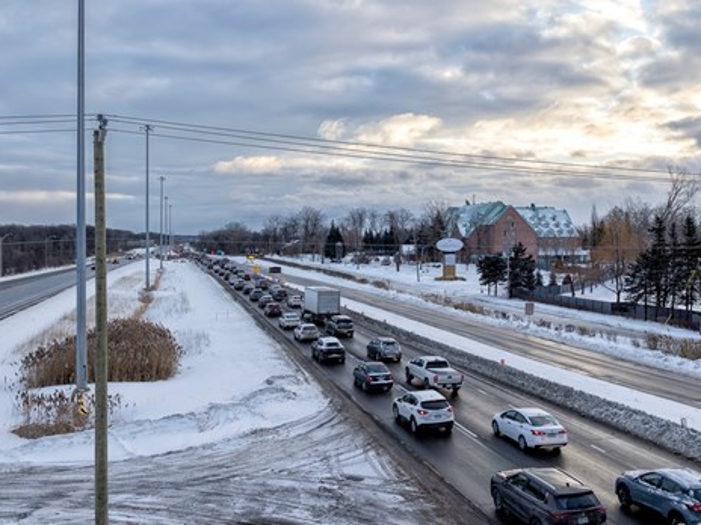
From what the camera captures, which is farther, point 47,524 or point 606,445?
point 606,445

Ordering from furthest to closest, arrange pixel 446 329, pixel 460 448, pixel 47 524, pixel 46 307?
pixel 46 307 > pixel 446 329 > pixel 460 448 > pixel 47 524

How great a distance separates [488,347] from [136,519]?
3084 centimetres

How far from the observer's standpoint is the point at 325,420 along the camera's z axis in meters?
24.3

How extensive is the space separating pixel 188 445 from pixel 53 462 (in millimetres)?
3883

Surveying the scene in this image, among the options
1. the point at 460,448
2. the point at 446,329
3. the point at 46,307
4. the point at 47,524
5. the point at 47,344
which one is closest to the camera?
the point at 47,524

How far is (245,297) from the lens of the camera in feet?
260

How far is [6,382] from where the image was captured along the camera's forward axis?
29889 mm

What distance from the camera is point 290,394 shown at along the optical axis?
2755cm

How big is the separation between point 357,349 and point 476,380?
38.0 feet

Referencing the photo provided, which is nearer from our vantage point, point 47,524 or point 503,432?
point 47,524

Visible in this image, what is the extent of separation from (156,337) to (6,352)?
952 cm

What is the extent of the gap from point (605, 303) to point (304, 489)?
65222 millimetres

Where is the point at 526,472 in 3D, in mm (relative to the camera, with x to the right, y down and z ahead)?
(3840, 4604, 14976)

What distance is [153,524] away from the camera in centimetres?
1492

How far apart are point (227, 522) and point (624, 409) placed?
15467 millimetres

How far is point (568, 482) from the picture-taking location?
1443 centimetres

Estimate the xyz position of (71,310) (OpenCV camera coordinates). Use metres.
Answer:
(-25.97, 4.45, 63.17)

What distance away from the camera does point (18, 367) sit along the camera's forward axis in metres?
33.6

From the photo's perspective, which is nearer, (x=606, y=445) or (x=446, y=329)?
(x=606, y=445)

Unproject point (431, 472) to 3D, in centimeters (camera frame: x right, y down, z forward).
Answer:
(217, 566, 1837)

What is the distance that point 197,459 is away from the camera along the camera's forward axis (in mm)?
19953

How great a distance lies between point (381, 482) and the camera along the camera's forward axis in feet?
57.9
